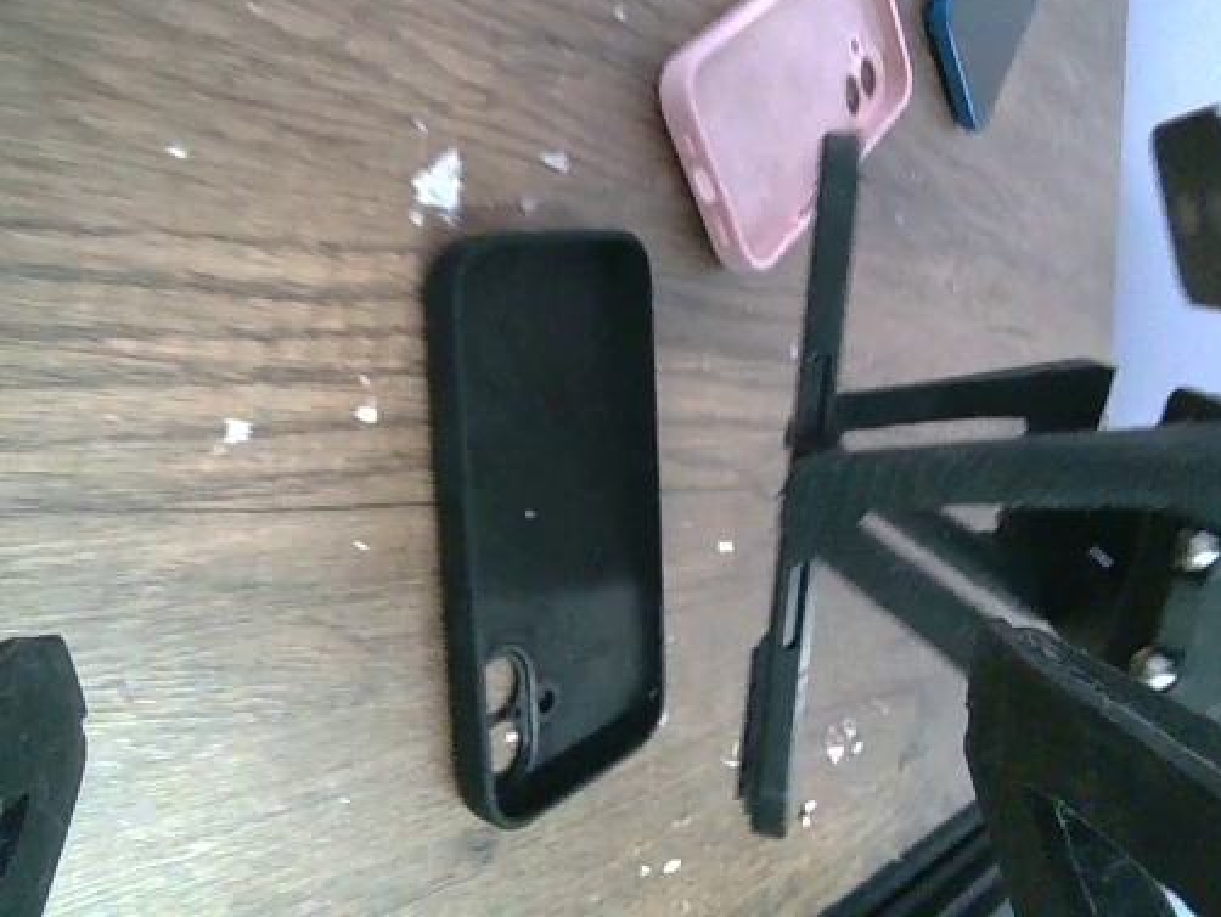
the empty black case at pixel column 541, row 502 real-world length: 15 cm
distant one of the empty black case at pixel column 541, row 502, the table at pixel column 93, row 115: the empty black case
